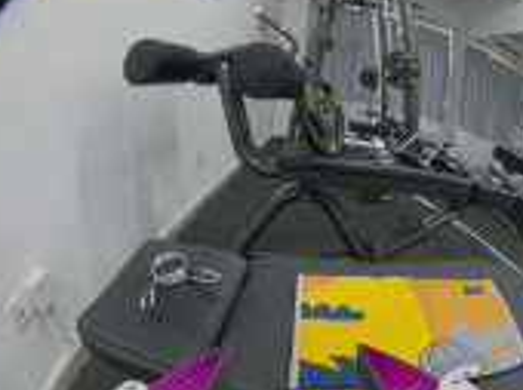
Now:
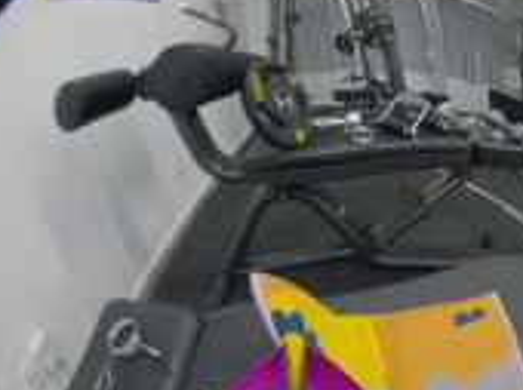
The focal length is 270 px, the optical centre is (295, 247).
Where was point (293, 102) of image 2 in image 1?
[333, 118]
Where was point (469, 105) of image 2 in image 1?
[472, 158]
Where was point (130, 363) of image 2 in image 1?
[169, 292]
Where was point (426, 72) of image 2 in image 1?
[438, 120]
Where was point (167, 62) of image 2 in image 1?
[255, 54]
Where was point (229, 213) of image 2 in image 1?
[235, 212]
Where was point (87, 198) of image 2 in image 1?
[118, 157]
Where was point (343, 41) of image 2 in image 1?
[367, 76]
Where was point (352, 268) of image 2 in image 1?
hidden
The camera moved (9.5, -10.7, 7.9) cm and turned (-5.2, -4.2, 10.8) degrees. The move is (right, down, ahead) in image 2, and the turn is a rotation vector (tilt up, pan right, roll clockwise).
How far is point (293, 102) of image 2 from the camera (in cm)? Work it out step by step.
Same point in image 1: (333, 118)
Lens distortion: too large to triangulate
Estimated depth ≈ 65.9 cm
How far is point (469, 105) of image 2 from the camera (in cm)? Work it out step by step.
Same point in image 1: (472, 158)
Lens distortion: too large to triangulate
Estimated depth ≈ 364.2 cm
